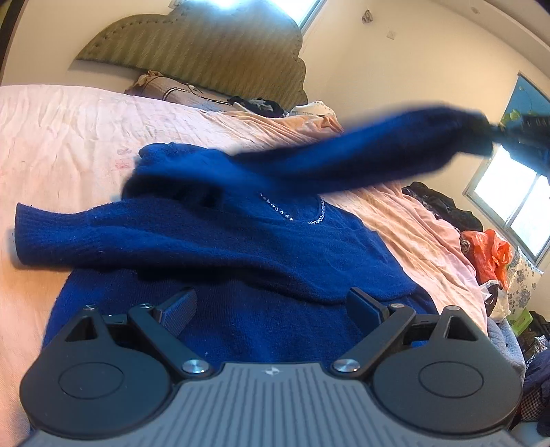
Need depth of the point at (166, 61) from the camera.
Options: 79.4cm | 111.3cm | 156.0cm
111.3cm

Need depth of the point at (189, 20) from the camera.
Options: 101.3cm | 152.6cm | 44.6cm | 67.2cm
101.3cm

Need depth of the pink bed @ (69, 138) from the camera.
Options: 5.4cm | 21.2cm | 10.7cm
21.2cm

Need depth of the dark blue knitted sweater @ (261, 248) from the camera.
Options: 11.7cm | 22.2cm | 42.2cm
22.2cm

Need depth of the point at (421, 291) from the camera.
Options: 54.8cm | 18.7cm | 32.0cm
32.0cm

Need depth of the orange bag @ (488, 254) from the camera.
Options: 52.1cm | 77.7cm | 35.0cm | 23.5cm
77.7cm

